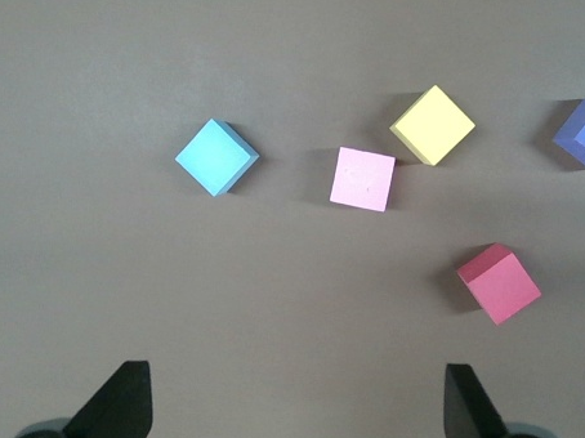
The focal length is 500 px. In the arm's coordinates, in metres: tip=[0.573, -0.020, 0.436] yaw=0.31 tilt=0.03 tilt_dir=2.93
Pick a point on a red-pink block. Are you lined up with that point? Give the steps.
Red-pink block: pixel (498, 281)
Going straight down, the gripper lands at: (330, 228)
Gap right in the picture ≈ 0.184 m
Gap up in the picture ≈ -0.056 m
Picture right, in the arm's axes = (cos(yaw), sin(yaw)) = (cos(0.31), sin(0.31)) = (0.952, 0.305)
Picture up, in the arm's axes = (-sin(yaw), cos(yaw)) = (-0.305, 0.952)
Move = gap right × picture right + gap up × picture up = 0.184 × (0.952, 0.305) + (-0.056) × (-0.305, 0.952) = (0.192, 0.003) m
Goal = tip + move = (0.573, -0.020) + (0.192, 0.003) = (0.765, -0.017) m
Distance to move = √(0.192² + 0.003²) = 0.192 m
Lined up (within 0.02 m)? 0.192 ≥ 0.02, so no
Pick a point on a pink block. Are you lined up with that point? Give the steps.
Pink block: pixel (364, 175)
Going straight down, the gripper lands at: (330, 228)
Gap right in the picture ≈ 0.039 m
Gap up in the picture ≈ 0.063 m
Picture right, in the arm's axes = (cos(yaw), sin(yaw)) = (cos(0.31), sin(0.31)) = (0.952, 0.305)
Picture up, in the arm's axes = (-sin(yaw), cos(yaw)) = (-0.305, 0.952)
Move = gap right × picture right + gap up × picture up = 0.039 × (0.952, 0.305) + 0.063 × (-0.305, 0.952) = (0.018, 0.072) m
Goal = tip + move = (0.573, -0.020) + (0.018, 0.072) = (0.591, 0.052) m
Distance to move = √(0.018² + 0.072²) = 0.074 m
Lined up (within 0.02 m)? 0.074 ≥ 0.02, so no
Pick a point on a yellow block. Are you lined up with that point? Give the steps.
Yellow block: pixel (432, 126)
Going straight down, the gripper lands at: (330, 228)
Gap right in the picture ≈ 0.112 m
Gap up in the picture ≈ 0.113 m
Picture right, in the arm's axes = (cos(yaw), sin(yaw)) = (cos(0.31), sin(0.31)) = (0.952, 0.305)
Picture up, in the arm's axes = (-sin(yaw), cos(yaw)) = (-0.305, 0.952)
Move = gap right × picture right + gap up × picture up = 0.112 × (0.952, 0.305) + 0.113 × (-0.305, 0.952) = (0.072, 0.142) m
Goal = tip + move = (0.573, -0.020) + (0.072, 0.142) = (0.645, 0.122) m
Distance to move = √(0.072² + 0.142²) = 0.159 m
Lined up (within 0.02 m)? 0.159 ≥ 0.02, so no
